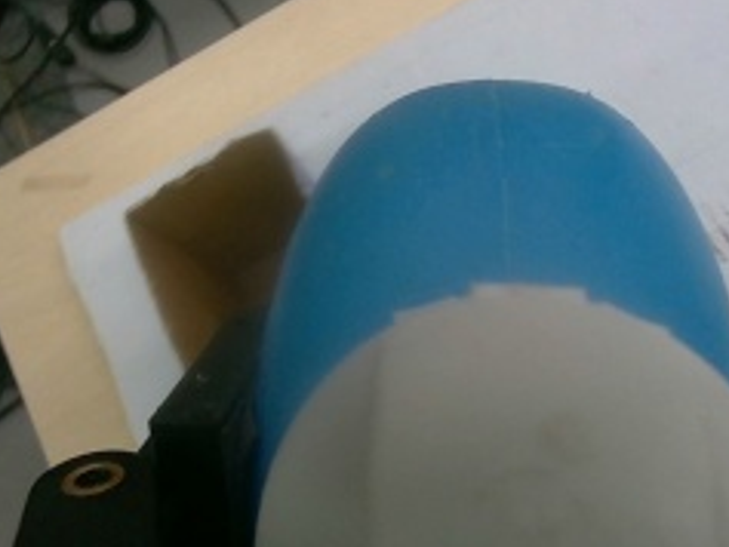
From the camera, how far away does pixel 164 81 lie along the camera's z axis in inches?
22.81

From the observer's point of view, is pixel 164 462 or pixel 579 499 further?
pixel 164 462

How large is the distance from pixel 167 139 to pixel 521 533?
0.56 metres

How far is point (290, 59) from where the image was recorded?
559 mm

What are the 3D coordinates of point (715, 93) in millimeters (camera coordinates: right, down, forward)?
(262, -134, 485)

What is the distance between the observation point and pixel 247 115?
21.89 inches

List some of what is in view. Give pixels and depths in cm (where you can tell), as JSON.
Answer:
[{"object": "blue bottle", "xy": [493, 241], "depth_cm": 7.0}, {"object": "carton", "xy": [216, 241]}]

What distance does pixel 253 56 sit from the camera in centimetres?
56.6

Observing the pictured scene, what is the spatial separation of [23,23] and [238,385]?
1651 millimetres

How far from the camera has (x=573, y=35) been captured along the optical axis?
0.51 metres

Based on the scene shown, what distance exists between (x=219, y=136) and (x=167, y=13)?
1.00 meters

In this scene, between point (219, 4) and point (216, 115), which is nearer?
point (216, 115)

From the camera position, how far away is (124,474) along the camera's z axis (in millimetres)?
72

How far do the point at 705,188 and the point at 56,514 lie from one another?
0.50 m

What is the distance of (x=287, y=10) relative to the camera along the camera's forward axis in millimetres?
568

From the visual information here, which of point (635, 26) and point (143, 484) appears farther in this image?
point (635, 26)

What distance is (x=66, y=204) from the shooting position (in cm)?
57.8

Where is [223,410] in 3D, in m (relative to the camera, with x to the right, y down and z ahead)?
(-0.016, 0.016, 0.076)
